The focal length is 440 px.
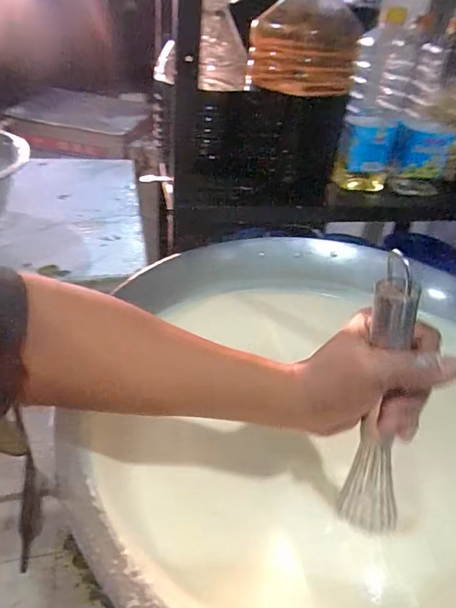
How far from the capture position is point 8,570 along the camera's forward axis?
3.792ft

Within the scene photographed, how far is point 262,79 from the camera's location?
2.156 feet

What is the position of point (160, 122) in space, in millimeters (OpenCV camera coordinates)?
(-114, -307, 735)

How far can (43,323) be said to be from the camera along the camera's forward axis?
286mm

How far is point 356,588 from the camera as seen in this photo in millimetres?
346

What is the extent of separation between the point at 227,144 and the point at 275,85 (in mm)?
131

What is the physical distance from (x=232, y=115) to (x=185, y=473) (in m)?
0.557

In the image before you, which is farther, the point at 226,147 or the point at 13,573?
the point at 13,573

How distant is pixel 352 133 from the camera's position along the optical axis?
0.724 meters

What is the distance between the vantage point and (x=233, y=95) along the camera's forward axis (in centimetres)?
67.9

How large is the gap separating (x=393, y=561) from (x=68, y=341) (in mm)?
314

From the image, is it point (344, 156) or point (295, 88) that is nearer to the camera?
point (295, 88)

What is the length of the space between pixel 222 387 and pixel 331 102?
0.567 metres

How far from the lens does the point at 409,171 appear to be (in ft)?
2.502

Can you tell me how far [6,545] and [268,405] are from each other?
1240mm

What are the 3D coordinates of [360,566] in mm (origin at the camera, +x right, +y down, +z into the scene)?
(107, 212, 358)

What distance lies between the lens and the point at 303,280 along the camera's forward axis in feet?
2.210

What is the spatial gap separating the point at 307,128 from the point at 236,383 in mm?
564

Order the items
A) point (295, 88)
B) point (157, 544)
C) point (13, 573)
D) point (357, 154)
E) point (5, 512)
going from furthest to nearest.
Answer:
point (5, 512), point (13, 573), point (357, 154), point (295, 88), point (157, 544)

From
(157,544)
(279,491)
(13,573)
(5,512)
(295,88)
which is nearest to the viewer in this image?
(157,544)

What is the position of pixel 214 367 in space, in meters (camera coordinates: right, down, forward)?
(-0.009, 0.044, 0.305)

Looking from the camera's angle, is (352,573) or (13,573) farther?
(13,573)

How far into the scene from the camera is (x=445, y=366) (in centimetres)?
26.6
